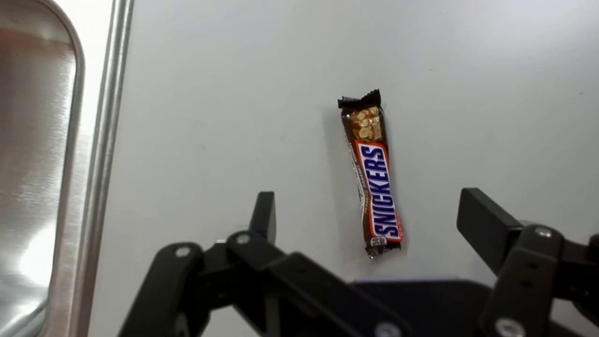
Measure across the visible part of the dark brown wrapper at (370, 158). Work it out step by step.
Real size ≈ 12.3 cm
Edge pixels: (359, 98), (387, 250)
Size in the image = √((387 − 359)² + (250 − 98)²) = 155 px
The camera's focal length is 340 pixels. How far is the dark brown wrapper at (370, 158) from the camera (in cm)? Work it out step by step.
Distance = focal length × real size ÷ size in the image = 340 × 12.3 ÷ 155 = 27.0 cm
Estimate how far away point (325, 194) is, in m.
0.28
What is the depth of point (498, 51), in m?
0.27
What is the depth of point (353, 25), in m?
0.27
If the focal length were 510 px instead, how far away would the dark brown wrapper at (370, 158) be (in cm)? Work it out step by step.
Distance = focal length × real size ÷ size in the image = 510 × 12.3 ÷ 155 = 40.5 cm
